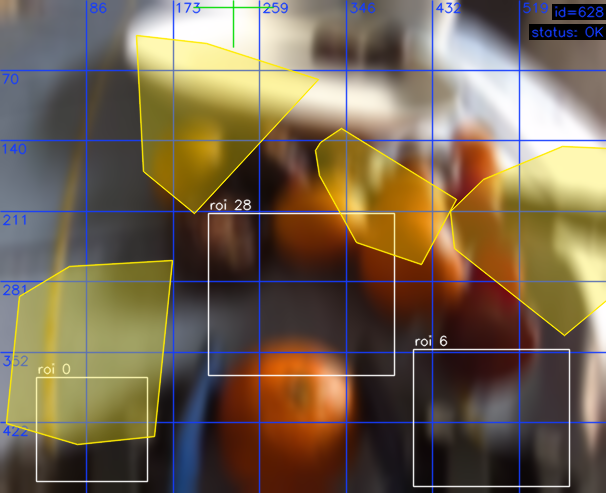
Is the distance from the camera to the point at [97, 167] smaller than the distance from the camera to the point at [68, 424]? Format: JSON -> {"value": false}
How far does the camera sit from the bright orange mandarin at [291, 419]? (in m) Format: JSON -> {"value_m": 0.084}
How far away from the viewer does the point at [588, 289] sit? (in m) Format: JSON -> {"value_m": 0.192}
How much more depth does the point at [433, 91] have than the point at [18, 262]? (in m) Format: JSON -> {"value_m": 0.137}
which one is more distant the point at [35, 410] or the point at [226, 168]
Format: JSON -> {"value": "point at [226, 168]"}
